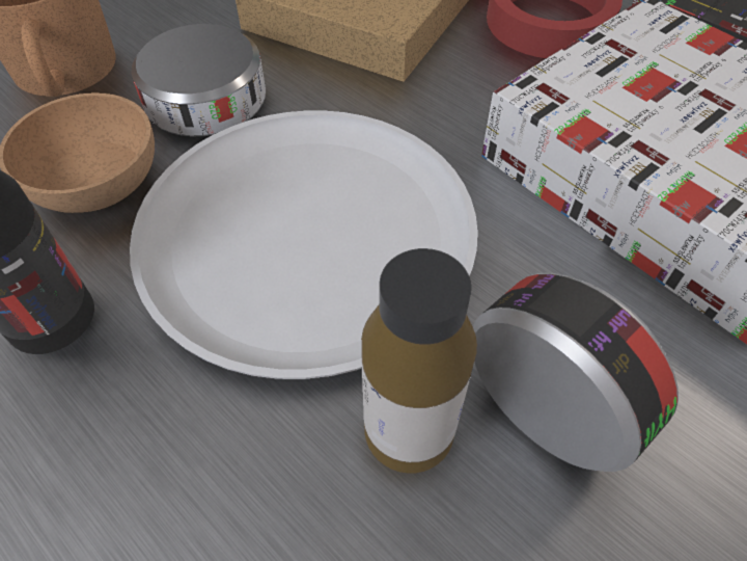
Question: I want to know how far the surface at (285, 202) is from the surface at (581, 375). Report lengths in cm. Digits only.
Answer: 22

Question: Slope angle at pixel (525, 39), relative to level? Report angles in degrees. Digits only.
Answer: 90

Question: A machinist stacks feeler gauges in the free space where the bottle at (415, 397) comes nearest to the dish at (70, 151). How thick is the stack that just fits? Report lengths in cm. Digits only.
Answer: 19

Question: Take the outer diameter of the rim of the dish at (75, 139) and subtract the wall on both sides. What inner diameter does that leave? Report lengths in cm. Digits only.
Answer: 8

